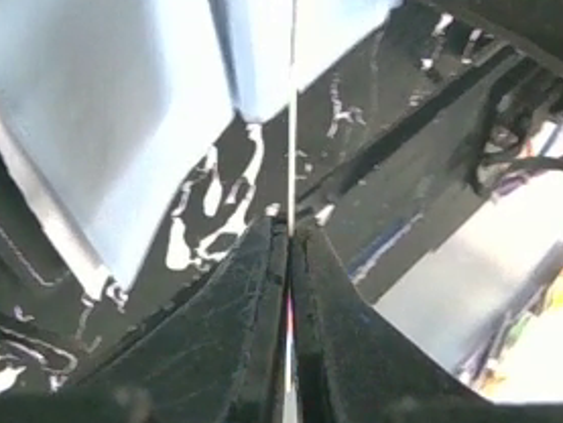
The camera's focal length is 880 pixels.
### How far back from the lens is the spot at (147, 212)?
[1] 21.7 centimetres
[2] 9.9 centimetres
1

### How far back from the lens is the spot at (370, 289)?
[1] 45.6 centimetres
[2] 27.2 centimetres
1

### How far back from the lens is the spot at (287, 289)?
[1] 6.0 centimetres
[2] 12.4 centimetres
2

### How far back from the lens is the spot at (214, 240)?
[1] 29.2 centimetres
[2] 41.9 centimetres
1

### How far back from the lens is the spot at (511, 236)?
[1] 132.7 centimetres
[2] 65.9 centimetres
2

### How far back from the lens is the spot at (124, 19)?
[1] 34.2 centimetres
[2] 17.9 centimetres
2

